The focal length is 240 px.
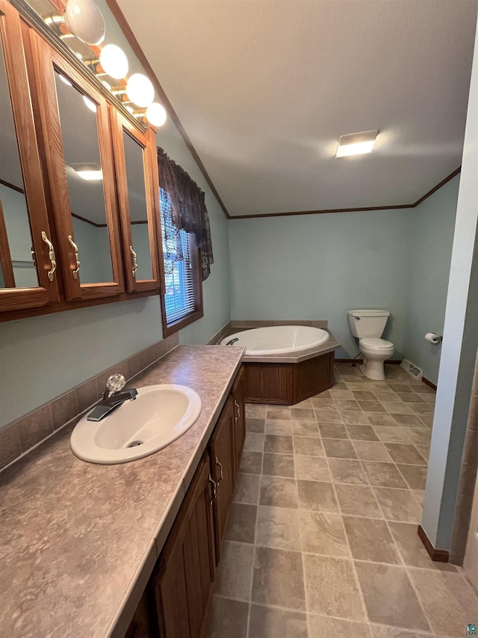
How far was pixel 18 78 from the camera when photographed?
60cm

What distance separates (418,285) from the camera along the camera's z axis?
123 inches

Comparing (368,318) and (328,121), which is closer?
(328,121)

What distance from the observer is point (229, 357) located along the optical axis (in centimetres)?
151

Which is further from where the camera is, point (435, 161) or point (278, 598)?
point (435, 161)

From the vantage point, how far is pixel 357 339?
11.8 feet

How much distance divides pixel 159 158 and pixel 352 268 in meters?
3.00

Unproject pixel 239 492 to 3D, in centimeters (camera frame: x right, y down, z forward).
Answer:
(0, 113, 156)

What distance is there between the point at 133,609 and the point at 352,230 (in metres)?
3.96

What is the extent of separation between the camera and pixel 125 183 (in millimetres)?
1005

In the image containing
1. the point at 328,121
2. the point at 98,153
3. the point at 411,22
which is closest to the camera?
the point at 98,153

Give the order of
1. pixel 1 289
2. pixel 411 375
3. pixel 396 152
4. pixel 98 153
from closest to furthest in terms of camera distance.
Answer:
pixel 1 289, pixel 98 153, pixel 396 152, pixel 411 375

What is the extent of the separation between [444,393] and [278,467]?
1.18 m

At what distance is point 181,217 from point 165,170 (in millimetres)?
323

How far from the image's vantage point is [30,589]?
402 mm

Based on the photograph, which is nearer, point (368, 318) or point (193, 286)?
point (193, 286)

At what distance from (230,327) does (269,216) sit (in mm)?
1784

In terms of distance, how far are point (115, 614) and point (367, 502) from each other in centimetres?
161

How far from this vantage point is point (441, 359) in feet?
3.82

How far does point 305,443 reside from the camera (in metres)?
1.98

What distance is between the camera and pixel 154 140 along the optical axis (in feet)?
4.07

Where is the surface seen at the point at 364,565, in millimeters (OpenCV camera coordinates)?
(601, 1177, 1145)

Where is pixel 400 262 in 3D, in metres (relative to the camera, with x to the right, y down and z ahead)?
(2.29, -0.79, 3.40)
